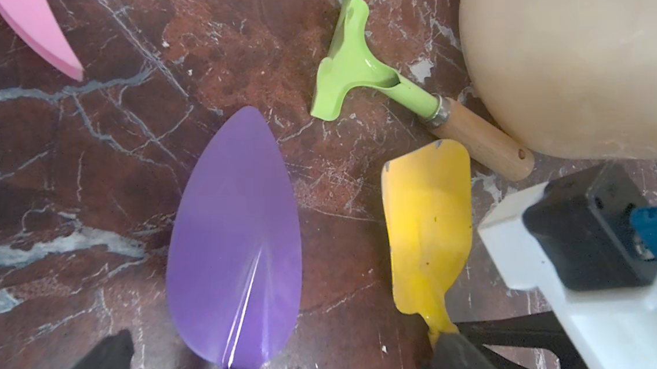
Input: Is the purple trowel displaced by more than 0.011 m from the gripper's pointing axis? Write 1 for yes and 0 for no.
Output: 1
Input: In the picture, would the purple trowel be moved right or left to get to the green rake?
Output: Right.
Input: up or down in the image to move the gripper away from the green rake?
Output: Down.
